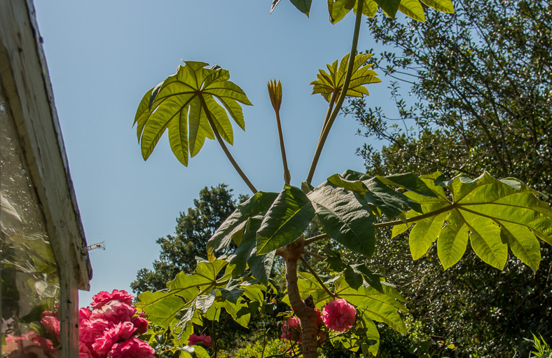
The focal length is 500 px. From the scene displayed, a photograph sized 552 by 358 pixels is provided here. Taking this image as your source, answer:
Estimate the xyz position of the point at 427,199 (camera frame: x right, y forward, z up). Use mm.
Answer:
(463, 1496, -62)

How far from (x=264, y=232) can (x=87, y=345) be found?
0.97 m

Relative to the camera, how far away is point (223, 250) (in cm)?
126

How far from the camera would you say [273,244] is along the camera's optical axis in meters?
1.06

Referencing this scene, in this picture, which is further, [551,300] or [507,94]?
[507,94]

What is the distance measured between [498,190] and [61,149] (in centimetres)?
117

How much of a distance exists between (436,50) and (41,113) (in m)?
5.21

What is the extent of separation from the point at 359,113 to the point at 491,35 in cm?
168

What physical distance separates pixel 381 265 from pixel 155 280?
1833 centimetres

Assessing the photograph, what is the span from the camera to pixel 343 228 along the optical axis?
103 centimetres

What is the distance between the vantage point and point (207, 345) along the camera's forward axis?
252 cm

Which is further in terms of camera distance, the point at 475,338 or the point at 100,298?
the point at 475,338

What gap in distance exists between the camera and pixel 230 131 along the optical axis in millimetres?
2085

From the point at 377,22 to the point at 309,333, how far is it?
499cm

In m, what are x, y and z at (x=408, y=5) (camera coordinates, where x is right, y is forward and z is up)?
(0.46, 1.76, 0.60)

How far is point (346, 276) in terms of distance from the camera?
4.42ft

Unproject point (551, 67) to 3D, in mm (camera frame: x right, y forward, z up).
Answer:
(2802, 5000, 1129)

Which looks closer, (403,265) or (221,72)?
(221,72)

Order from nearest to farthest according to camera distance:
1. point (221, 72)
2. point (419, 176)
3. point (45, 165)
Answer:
1. point (45, 165)
2. point (419, 176)
3. point (221, 72)

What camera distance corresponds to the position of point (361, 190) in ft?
3.65

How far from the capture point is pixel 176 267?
22.2 meters

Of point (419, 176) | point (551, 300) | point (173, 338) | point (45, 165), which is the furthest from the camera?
point (551, 300)

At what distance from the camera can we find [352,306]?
180 centimetres
